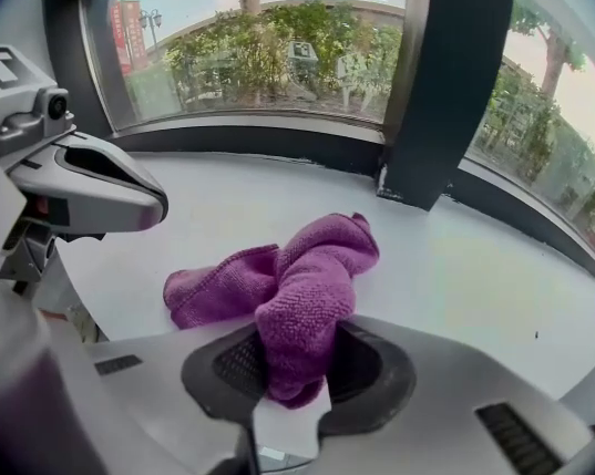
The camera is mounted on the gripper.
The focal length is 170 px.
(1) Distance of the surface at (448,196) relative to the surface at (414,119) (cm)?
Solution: 15.1 cm
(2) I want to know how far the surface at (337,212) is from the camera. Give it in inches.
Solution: 7.0 in
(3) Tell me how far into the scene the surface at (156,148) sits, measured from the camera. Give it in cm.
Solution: 29.2 cm
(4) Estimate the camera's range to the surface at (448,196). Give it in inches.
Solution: 7.5 in
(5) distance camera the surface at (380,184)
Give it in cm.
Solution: 17.6 cm
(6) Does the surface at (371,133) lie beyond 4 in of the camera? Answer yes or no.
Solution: yes
